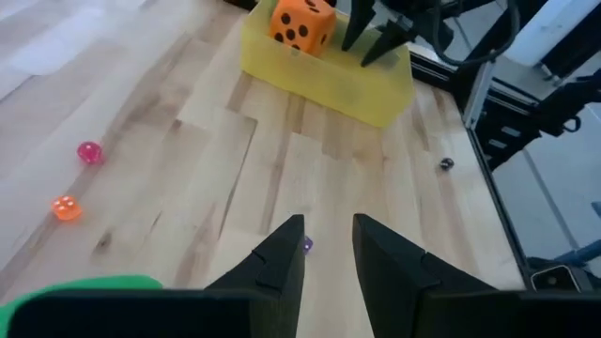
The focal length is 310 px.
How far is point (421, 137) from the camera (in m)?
0.491
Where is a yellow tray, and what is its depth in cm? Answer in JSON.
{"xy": [370, 92], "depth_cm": 41.8}
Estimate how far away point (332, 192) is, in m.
0.354
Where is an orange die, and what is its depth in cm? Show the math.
Location: (66, 207)
Edge pixels: (58, 197), (73, 219)
Span in the image = sqrt((73 - 58)^2 + (219 - 197)^2) = 27 px
True span: about 2.0 cm
Depth = focal length * true span / span in the image = 310 * 2.0 / 27 = 23.0 cm
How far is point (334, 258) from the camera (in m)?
0.301
